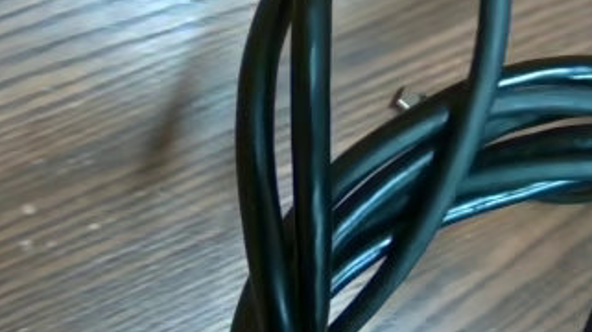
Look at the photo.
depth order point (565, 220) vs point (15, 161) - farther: point (565, 220)
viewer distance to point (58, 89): 0.175 metres
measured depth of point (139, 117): 0.182 metres
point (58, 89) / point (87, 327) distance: 0.074 metres
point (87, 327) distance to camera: 0.184 metres
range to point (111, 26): 0.177 metres
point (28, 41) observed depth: 0.171 metres
